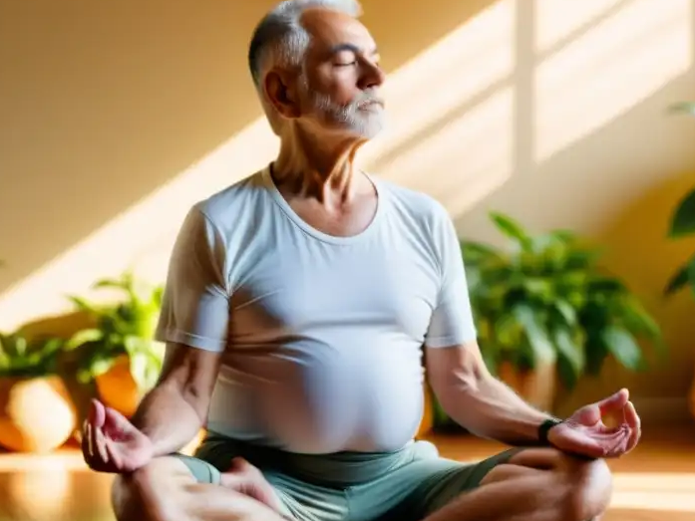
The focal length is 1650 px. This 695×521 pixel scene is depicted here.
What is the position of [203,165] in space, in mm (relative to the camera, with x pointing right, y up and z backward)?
(-509, 336, -5890)

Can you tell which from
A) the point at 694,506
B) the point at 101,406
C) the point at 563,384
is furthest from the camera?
the point at 563,384

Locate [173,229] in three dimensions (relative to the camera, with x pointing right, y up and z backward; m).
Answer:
(-0.62, 0.11, -5.89)

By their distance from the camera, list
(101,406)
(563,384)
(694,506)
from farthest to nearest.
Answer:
1. (563,384)
2. (694,506)
3. (101,406)

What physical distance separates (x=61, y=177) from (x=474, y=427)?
2.93 meters

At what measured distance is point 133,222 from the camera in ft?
19.2

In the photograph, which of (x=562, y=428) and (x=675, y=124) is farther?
(x=675, y=124)

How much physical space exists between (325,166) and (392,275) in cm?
25

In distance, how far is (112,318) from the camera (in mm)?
5717

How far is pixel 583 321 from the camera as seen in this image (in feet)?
18.9

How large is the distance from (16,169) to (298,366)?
2954mm

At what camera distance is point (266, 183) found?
128 inches

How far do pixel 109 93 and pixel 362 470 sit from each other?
9.71 ft

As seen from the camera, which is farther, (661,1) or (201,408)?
(661,1)

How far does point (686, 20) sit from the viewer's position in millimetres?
6031

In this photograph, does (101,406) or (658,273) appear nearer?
(101,406)

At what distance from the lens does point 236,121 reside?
590 centimetres

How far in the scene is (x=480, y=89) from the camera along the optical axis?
598cm

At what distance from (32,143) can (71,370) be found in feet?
2.65

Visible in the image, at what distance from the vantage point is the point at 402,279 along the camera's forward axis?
3221mm

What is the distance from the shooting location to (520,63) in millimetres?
5988

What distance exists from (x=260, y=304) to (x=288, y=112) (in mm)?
378

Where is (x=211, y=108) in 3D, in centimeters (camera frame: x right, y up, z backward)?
(-48, 54, -588)
